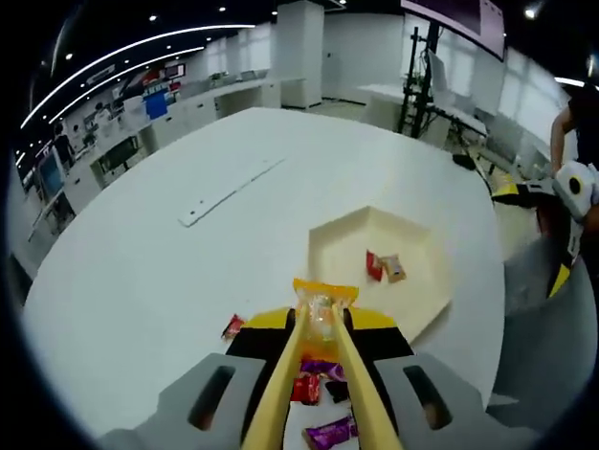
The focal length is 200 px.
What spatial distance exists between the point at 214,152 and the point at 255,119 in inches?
14.25

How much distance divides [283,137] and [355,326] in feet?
2.139

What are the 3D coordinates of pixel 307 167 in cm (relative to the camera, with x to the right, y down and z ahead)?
(1.9, -14.1, 48.1)

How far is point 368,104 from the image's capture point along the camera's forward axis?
6.065 ft

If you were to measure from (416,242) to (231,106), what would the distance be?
3483 millimetres

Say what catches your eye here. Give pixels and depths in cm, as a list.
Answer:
- white worktop [159, 273]: 27.9 cm

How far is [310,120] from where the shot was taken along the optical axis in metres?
0.768

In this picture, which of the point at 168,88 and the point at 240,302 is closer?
the point at 240,302

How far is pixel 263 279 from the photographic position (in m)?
0.274

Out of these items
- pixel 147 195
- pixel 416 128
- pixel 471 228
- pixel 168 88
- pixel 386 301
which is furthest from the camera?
pixel 168 88

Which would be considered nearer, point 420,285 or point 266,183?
point 420,285

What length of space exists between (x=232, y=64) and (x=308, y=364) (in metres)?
6.353

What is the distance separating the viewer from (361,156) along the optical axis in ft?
1.700

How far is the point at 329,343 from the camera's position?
11.7 centimetres

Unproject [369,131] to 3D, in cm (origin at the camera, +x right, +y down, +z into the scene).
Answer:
(25.8, -35.0, 66.8)

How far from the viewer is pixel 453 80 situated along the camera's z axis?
2384 mm

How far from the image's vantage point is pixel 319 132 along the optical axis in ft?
2.151

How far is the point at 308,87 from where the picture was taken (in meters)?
3.543
